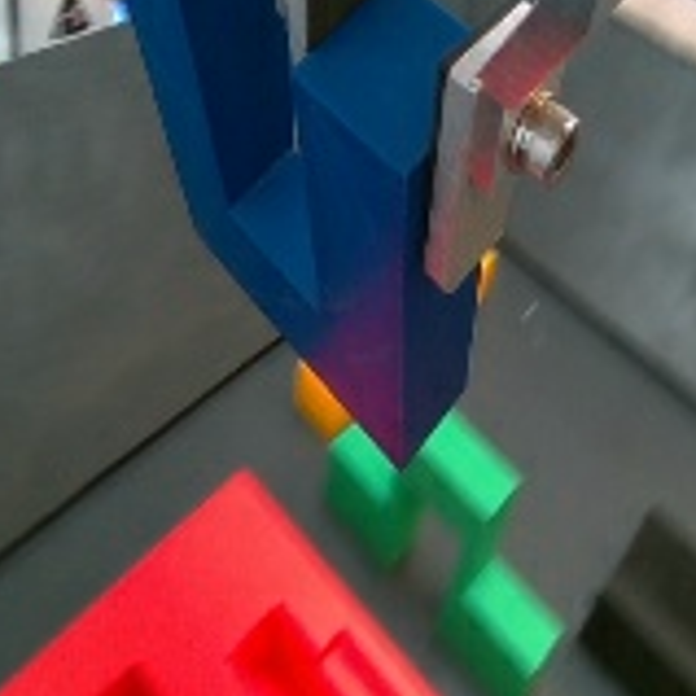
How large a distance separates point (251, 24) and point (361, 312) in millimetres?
66

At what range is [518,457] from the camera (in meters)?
0.526

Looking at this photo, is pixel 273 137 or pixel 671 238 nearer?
pixel 273 137

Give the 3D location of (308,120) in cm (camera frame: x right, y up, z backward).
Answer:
(-0.8, 3.5, -13.8)

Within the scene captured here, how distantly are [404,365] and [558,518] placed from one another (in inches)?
14.60

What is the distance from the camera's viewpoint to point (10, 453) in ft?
1.374

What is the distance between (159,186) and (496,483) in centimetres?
27.9

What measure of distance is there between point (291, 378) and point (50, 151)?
21.0 centimetres

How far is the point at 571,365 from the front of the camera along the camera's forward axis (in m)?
0.592

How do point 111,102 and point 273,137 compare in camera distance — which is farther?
point 111,102

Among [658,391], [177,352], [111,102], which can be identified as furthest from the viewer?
[658,391]

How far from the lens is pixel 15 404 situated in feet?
1.381

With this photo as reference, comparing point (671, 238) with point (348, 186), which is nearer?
point (348, 186)

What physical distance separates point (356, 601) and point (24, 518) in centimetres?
21.0

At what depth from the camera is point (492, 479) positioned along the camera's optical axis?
0.378 metres

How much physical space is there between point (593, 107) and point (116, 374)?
47.0cm

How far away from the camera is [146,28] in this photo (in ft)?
0.595

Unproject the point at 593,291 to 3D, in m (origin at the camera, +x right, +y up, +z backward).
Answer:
(0.225, 0.040, -0.627)

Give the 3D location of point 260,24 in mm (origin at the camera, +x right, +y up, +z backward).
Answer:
(-23, 65, -182)

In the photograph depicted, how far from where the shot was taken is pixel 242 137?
19.7 cm

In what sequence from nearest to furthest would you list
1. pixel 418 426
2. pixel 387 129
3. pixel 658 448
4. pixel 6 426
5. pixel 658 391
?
1. pixel 387 129
2. pixel 418 426
3. pixel 6 426
4. pixel 658 448
5. pixel 658 391

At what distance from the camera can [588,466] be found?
20.88 inches

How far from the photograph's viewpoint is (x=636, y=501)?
517 millimetres
